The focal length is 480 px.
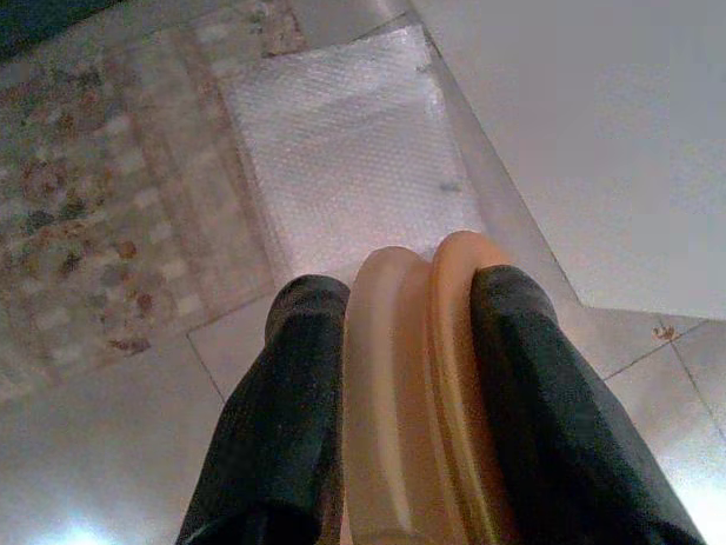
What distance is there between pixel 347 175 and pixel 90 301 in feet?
1.276

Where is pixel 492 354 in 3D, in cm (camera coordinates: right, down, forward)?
(1.9, 1.2, 6.9)

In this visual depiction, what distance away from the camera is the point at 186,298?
25.61 inches

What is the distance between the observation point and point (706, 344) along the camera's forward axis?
0.663 meters

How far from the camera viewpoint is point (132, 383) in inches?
25.59

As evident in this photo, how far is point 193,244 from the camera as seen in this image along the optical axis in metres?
0.650

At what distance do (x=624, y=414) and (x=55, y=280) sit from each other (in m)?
0.740

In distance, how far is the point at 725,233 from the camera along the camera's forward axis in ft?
1.156

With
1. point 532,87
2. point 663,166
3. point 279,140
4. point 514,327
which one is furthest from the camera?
point 279,140

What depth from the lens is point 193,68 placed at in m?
0.653

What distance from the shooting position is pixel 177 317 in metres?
0.650

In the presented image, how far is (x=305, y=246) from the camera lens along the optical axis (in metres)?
0.646

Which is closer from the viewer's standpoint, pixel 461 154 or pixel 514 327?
pixel 514 327

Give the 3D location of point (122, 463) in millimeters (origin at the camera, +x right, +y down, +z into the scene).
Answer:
(-326, 259, 650)

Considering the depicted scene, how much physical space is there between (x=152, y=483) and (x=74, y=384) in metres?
0.171

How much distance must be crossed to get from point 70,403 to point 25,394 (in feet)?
0.197

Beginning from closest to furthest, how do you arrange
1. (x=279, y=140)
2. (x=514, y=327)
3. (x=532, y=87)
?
(x=514, y=327), (x=532, y=87), (x=279, y=140)

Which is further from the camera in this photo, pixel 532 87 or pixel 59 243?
pixel 59 243

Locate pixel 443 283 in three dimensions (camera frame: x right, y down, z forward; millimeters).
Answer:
(14, 2, 84)

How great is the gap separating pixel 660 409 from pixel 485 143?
0.452 m

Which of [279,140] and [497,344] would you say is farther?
[279,140]

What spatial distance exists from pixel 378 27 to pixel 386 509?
69.5 cm

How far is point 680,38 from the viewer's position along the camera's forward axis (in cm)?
30.1
